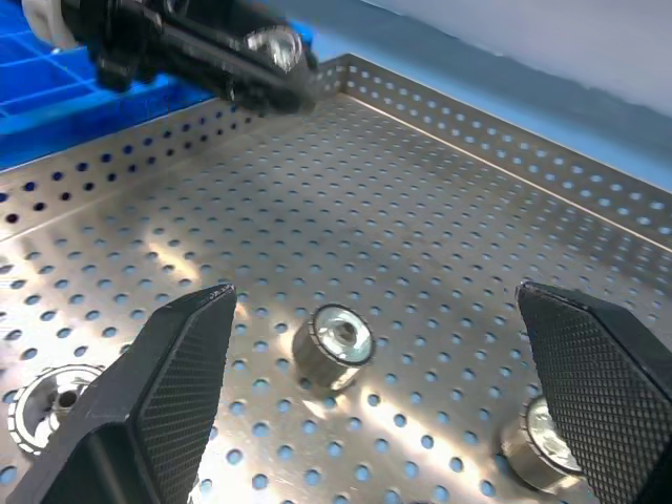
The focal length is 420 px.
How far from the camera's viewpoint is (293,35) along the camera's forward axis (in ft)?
0.722

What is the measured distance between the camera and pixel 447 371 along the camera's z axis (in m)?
0.243

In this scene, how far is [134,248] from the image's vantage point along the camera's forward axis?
0.276 metres

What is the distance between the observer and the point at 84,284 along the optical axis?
0.819 feet

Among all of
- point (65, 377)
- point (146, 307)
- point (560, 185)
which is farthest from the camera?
point (560, 185)

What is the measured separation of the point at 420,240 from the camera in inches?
12.82

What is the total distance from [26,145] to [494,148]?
1.267ft

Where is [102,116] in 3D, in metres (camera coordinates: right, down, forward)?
(-0.154, -0.090, 0.283)

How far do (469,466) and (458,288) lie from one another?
12.3 centimetres

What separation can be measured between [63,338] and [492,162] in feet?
1.284

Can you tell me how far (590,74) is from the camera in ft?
2.245

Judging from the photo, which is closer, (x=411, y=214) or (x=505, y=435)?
(x=505, y=435)

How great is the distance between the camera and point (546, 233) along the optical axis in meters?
0.354

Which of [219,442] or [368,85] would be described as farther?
[368,85]

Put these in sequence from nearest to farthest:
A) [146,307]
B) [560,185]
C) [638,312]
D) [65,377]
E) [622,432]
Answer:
[622,432] → [65,377] → [146,307] → [638,312] → [560,185]

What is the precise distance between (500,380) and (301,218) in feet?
0.580

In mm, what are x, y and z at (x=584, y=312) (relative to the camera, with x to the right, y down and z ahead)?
(48, 12, 76)

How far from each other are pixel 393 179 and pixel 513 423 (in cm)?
23.2

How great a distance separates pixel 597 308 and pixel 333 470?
158 millimetres

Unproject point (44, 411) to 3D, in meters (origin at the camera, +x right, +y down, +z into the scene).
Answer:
(-0.123, 0.072, 0.180)

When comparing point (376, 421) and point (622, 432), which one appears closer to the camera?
point (622, 432)

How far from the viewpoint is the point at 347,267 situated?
296 mm

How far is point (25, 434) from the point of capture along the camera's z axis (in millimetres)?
173
